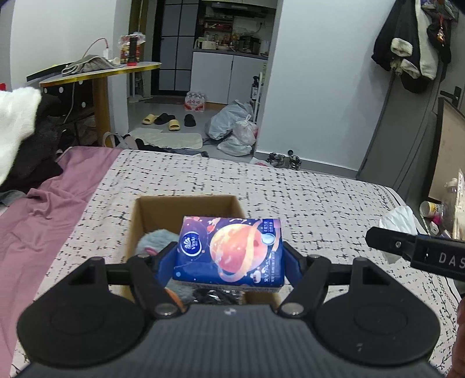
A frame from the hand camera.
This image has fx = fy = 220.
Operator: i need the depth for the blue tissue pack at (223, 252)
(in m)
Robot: Looks like 0.131 m.
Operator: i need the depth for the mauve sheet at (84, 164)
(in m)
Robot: Looks like 0.519 m.
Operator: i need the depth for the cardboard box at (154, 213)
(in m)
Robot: Looks like 0.319 m.
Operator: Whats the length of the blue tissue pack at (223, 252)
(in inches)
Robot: That's around 2.6 in.
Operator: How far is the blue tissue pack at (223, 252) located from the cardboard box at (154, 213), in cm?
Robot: It comes to 21.9 cm.
